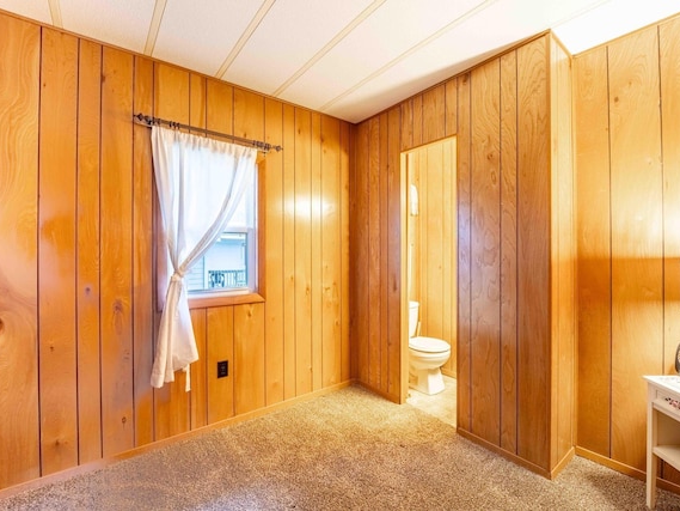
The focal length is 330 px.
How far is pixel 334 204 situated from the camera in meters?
2.98

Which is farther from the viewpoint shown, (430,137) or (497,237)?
(430,137)

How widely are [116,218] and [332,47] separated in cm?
161

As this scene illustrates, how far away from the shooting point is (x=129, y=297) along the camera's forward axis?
2041 mm

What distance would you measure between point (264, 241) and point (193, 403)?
1.21 metres

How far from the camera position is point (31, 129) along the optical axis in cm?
179

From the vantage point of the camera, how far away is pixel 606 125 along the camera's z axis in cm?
187

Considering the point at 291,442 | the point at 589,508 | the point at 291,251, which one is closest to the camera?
the point at 589,508

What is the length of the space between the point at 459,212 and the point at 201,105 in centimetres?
188

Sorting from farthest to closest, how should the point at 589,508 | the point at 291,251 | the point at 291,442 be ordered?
the point at 291,251
the point at 291,442
the point at 589,508

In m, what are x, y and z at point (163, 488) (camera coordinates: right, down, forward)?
(-0.92, 1.21, 1.78)

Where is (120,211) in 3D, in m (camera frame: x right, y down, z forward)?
(-1.29, -0.26, 2.02)

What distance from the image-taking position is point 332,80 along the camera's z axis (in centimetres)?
233

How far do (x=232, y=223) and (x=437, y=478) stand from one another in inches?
82.1

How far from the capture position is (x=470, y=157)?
2.16 meters

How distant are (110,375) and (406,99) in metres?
2.74

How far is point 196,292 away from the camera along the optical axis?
234cm

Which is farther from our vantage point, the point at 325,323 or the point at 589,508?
the point at 325,323

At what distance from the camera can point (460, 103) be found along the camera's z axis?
2.21 meters

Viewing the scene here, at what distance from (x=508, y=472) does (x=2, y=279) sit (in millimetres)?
2841

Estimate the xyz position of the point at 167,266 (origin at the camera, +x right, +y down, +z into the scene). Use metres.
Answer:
(-1.08, 0.07, 2.14)

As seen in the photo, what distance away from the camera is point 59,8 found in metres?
1.68

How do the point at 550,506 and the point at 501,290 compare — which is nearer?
the point at 550,506
